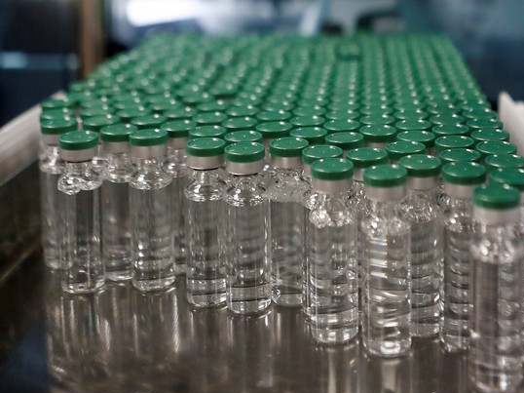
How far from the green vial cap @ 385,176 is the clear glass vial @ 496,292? 5.0 cm.
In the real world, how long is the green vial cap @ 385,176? 1.4 cm.
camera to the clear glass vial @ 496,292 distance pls 36.0 cm.
